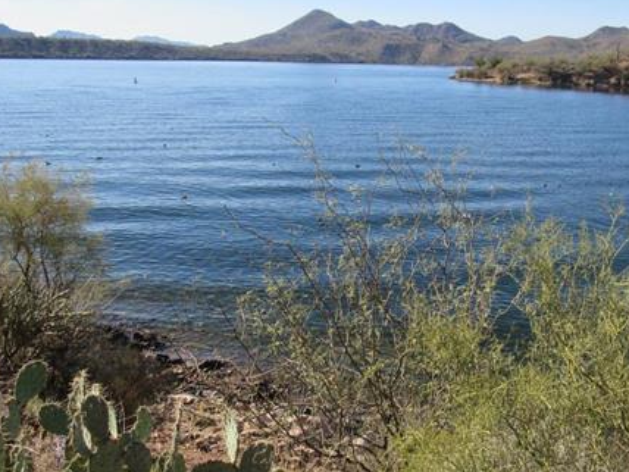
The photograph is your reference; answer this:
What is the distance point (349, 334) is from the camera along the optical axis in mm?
8536

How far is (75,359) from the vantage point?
1187 cm

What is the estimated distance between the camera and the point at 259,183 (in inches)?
1167

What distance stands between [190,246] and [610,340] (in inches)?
675

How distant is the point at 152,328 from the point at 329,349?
29.3 feet

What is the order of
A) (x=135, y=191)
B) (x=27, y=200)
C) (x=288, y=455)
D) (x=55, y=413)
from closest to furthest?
(x=55, y=413) → (x=288, y=455) → (x=27, y=200) → (x=135, y=191)

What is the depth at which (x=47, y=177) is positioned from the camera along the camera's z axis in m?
14.5

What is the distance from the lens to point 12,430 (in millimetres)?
4589

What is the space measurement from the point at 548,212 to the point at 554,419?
20.6 metres

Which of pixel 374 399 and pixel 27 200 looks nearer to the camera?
pixel 374 399

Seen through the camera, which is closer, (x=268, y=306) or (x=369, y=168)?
(x=268, y=306)

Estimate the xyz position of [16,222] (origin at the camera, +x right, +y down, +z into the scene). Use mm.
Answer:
(-5795, -270, 13724)

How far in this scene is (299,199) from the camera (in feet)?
87.0

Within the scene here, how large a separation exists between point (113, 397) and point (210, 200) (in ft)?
53.8

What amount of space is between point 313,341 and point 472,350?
122 inches

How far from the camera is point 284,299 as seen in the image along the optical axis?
7.96m

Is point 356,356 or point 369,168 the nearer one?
point 356,356

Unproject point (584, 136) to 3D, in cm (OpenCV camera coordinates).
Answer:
(1811, -670, 4561)

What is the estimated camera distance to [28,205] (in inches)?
539

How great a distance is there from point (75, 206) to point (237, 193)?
542 inches

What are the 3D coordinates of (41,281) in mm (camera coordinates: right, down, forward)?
(-5620, 926, 14592)

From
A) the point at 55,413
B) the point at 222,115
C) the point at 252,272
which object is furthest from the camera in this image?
the point at 222,115

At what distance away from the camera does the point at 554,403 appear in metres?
4.86
